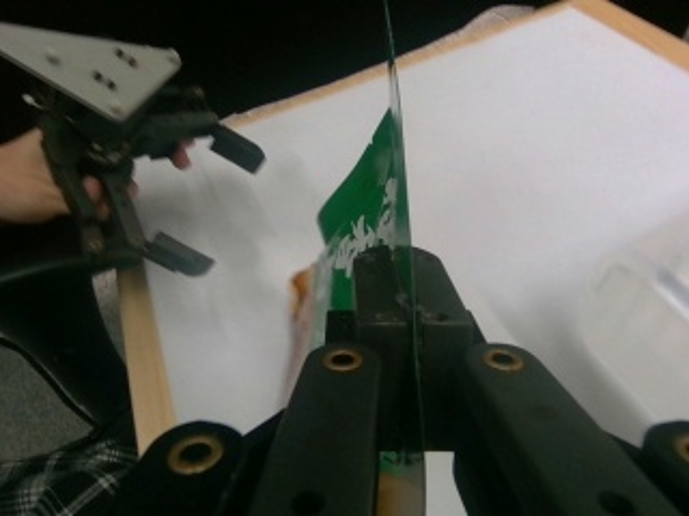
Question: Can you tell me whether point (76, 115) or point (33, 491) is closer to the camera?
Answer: point (76, 115)

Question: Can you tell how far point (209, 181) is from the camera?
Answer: 41.8 centimeters

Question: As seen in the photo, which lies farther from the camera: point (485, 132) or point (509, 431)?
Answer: point (485, 132)

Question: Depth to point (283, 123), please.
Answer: 45.2 centimeters

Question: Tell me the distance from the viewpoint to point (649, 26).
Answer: 47.7 centimeters

